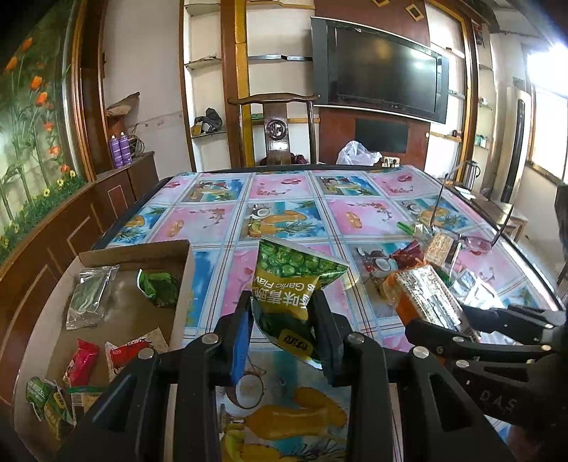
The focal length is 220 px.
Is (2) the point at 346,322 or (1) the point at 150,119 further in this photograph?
(1) the point at 150,119

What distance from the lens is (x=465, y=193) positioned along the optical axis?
4.794ft

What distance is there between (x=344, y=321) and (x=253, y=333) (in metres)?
0.12

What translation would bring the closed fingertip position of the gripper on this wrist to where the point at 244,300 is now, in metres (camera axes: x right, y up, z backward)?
(-0.019, 0.004, 0.026)

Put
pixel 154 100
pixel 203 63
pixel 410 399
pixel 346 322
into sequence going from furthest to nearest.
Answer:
1. pixel 154 100
2. pixel 203 63
3. pixel 346 322
4. pixel 410 399

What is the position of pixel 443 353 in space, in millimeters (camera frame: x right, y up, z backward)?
(96, -68, -91)

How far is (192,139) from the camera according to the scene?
4.030 ft

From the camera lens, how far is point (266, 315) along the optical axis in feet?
0.33

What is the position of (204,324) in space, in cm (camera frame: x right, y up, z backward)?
(-7.7, -8.4, -19.4)

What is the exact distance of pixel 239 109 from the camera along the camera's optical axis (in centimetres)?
94.1

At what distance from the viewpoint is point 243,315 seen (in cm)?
9.6

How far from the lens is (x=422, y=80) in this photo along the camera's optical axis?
44.00 inches

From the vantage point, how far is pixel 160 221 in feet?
1.21

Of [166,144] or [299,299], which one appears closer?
[299,299]

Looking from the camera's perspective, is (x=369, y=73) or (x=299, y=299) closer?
(x=299, y=299)

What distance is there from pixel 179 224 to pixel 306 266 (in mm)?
315

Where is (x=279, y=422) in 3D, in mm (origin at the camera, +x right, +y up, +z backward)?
(-2, -134, -118)

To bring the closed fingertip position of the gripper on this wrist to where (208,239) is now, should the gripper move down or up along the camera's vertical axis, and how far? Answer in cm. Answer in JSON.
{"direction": "up", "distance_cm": 3.4}

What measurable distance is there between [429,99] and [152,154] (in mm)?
2262

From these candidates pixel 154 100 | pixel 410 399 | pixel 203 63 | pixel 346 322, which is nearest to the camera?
pixel 410 399

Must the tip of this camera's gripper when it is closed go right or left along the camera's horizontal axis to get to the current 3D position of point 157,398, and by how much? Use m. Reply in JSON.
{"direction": "left", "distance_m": 0.042}

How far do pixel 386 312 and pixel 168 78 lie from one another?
1.79 meters

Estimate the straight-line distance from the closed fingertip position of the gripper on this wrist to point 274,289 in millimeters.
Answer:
27

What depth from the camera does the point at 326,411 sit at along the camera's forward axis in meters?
0.12

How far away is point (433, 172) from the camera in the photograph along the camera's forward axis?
1724mm

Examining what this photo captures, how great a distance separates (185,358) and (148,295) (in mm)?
159

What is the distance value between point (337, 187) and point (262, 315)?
1.363 ft
